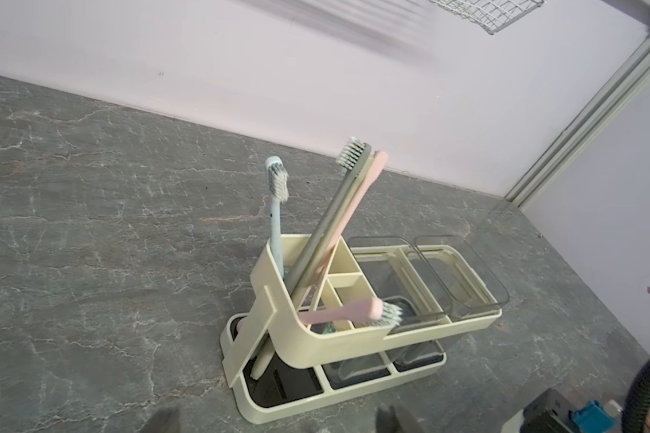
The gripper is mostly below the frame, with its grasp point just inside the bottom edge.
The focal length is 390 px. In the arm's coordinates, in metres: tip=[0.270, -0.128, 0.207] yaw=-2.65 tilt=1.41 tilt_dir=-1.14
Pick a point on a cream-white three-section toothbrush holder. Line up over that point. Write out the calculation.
Cream-white three-section toothbrush holder: pixel (313, 344)
Spot straight below the gripper: below the image
Gap right in the image ≈ 0.062 m
Gap up in the image ≈ 0.097 m
Image right, in the arm's axes = (cos(yaw), sin(yaw)) = (cos(-2.65), sin(-2.65)) = (-0.882, -0.472)
Image up, in the arm's axes = (-sin(yaw), cos(yaw)) = (0.472, -0.882)
Move = gap right · image right + gap up · image up = 0.062 · (-0.882, -0.472) + 0.097 · (0.472, -0.882) = (-0.009, -0.115) m
Target = tip + move = (0.270, -0.128) + (-0.009, -0.115) = (0.261, -0.243) m
Distance to move = √((-0.009)² + (-0.115)²) = 0.115 m
Lined up to begin with (within 0.02 m)? 0.115 ≥ 0.02, so no
